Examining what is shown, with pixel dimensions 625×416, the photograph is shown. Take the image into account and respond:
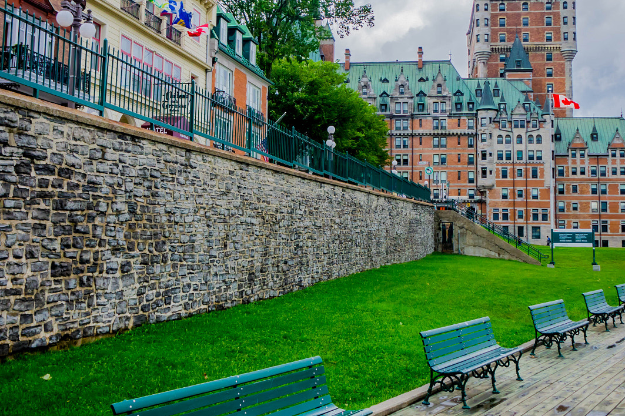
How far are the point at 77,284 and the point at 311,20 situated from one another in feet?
99.5

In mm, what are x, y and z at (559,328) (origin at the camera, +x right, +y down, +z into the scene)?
(4582, 2203, 11101)

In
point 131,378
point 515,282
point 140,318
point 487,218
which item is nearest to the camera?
point 131,378

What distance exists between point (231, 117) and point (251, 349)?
5841 millimetres

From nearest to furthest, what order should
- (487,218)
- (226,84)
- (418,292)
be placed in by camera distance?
(418,292), (226,84), (487,218)

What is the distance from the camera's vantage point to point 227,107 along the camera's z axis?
12810 mm

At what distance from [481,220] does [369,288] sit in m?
35.5

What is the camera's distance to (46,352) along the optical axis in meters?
8.00

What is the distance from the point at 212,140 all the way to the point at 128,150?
296 cm

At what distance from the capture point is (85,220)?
870 centimetres

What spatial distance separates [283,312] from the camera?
40.0 feet

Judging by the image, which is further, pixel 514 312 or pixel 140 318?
pixel 514 312

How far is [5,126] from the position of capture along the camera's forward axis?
24.7 feet

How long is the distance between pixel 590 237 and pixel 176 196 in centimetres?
2878

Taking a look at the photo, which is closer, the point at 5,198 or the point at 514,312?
the point at 5,198

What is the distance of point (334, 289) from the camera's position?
16226 millimetres

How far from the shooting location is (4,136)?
296 inches

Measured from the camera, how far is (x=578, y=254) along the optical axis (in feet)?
155

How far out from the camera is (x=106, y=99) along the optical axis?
32.3 ft

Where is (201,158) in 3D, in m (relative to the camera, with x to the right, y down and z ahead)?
(-2.10, -0.98, 11.61)

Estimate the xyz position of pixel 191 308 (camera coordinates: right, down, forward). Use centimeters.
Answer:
(-212, 175, 1102)

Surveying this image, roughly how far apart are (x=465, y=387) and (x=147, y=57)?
58.8 feet

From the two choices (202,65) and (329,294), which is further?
(202,65)
